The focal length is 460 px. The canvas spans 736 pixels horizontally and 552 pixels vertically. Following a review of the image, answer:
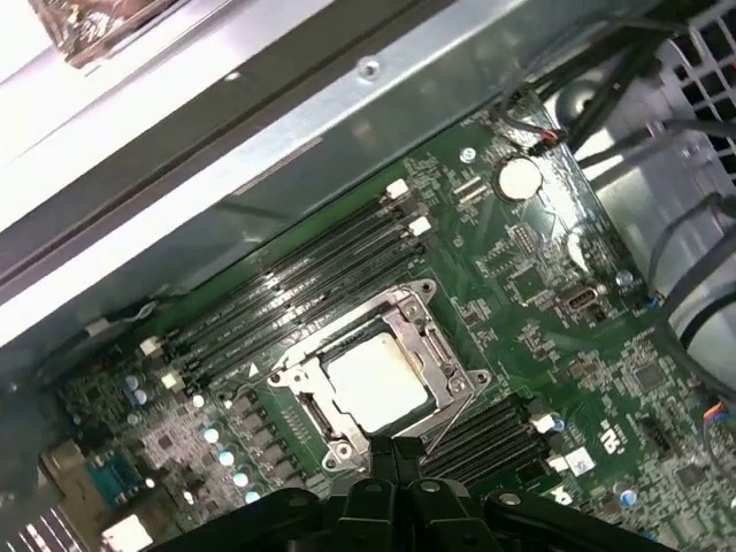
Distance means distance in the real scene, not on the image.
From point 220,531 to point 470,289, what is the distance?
17.4 centimetres

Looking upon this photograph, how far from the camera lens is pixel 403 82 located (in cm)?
8.7

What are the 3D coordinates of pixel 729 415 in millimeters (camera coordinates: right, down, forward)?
(177, 65, 219)

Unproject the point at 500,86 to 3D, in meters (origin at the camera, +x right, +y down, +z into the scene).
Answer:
(0.063, -0.092, 0.212)

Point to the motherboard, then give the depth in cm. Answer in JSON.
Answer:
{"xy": [518, 299], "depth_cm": 23.8}

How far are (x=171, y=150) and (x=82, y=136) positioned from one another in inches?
9.24

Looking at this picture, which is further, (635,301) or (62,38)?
(62,38)

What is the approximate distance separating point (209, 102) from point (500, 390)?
0.209 m

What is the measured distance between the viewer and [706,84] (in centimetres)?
21.2

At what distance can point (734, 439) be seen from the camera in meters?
0.239

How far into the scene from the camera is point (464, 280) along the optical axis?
9.40 inches

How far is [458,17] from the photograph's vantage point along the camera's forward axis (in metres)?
0.083

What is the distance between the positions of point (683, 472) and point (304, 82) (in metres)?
0.277

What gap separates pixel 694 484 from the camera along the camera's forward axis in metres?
0.242

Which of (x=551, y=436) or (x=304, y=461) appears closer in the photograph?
(x=551, y=436)

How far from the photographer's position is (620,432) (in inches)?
9.52

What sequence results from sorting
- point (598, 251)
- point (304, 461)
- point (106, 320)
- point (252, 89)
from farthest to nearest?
point (304, 461) → point (598, 251) → point (106, 320) → point (252, 89)

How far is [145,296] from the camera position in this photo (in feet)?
0.716
